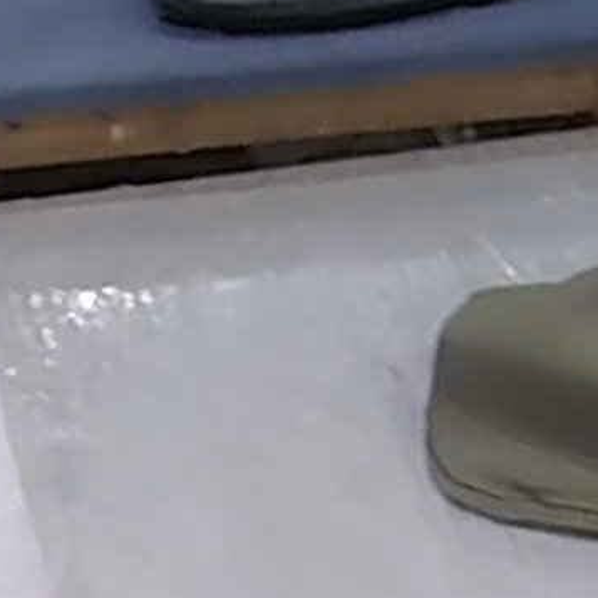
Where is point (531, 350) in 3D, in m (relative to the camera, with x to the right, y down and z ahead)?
(0.196, 0.043, 1.113)

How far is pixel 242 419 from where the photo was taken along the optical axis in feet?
3.909

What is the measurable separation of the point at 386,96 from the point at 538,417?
49.7 cm

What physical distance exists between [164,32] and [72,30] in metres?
0.144

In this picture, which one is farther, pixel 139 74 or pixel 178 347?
pixel 139 74

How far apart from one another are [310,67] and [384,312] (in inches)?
12.89

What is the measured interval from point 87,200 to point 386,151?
0.339 m

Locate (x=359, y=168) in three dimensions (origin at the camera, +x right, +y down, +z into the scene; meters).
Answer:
(0.068, -0.147, 1.484)

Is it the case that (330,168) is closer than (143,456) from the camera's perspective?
No

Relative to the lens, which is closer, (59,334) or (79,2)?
(59,334)

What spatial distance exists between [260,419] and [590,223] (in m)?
0.451

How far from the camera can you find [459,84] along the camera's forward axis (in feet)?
4.764

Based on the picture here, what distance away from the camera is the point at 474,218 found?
141.1 centimetres

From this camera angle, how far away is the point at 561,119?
1542 millimetres

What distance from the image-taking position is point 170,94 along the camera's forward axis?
1.483m

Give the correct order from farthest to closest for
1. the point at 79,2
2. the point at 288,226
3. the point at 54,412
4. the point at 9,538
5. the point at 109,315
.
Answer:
the point at 79,2 > the point at 288,226 > the point at 109,315 > the point at 54,412 > the point at 9,538

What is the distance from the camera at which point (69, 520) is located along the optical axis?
1.078 metres

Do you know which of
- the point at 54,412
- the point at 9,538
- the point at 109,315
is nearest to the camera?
the point at 9,538

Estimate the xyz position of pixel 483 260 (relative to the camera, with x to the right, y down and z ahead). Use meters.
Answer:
(0.191, -0.040, 1.374)

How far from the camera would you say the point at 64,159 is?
1.507m

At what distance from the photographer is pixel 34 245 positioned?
4.699 ft

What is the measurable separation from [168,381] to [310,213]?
0.979ft

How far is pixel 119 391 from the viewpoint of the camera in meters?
1.211
